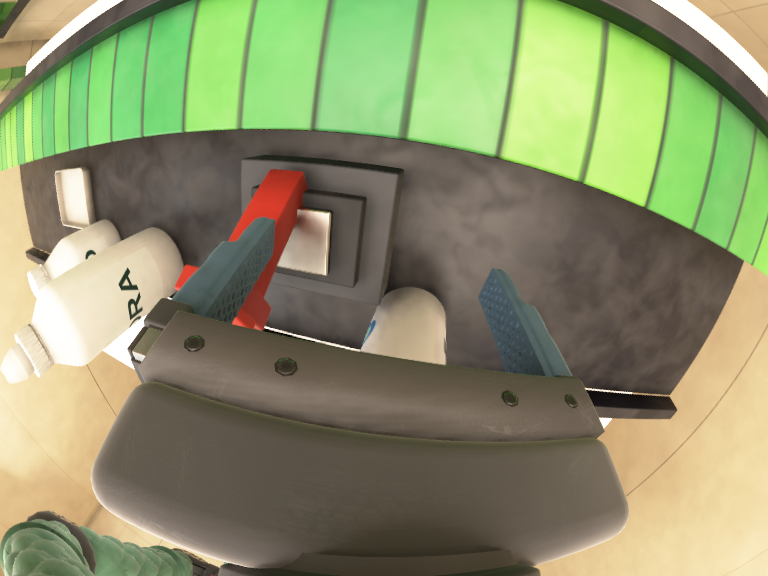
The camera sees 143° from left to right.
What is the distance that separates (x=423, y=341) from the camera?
21.4cm

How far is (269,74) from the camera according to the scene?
13.8 cm

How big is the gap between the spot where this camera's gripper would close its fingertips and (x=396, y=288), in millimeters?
138

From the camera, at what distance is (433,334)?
229 millimetres

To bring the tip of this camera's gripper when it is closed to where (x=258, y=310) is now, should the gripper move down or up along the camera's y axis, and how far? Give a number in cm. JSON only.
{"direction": "down", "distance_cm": 2.8}

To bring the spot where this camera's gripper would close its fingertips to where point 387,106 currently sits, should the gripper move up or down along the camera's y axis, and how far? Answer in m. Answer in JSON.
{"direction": "up", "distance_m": 0.079}

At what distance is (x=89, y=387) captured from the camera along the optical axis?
3.923 feet

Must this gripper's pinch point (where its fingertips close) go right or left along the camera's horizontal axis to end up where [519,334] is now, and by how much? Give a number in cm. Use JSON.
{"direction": "right", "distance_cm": 5.5}

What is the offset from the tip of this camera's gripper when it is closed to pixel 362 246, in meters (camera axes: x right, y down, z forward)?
(-0.016, -0.018, 0.082)

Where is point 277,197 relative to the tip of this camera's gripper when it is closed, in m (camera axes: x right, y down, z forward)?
(-0.070, -0.045, 0.036)

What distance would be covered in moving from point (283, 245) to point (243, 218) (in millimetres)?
33

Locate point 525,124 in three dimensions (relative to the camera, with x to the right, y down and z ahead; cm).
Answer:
(7.2, -8.4, 13.1)

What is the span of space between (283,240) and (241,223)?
1.20 inches

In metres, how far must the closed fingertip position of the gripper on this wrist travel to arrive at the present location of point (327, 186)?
0.098

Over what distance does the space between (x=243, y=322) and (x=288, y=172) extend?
0.108m

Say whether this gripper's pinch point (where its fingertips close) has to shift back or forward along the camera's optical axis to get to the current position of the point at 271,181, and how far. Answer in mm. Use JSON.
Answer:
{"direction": "forward", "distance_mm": 44}

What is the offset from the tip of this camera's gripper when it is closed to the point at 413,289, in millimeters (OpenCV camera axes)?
(27, 15, 124)

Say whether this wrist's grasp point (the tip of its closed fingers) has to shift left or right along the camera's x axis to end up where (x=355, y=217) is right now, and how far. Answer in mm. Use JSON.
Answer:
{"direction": "left", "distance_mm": 20}

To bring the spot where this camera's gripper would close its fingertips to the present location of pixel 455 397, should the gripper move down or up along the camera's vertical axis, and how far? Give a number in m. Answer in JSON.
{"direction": "down", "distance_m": 0.038}

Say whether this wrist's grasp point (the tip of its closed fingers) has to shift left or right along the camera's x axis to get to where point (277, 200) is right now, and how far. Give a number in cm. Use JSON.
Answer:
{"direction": "left", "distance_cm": 6.9}
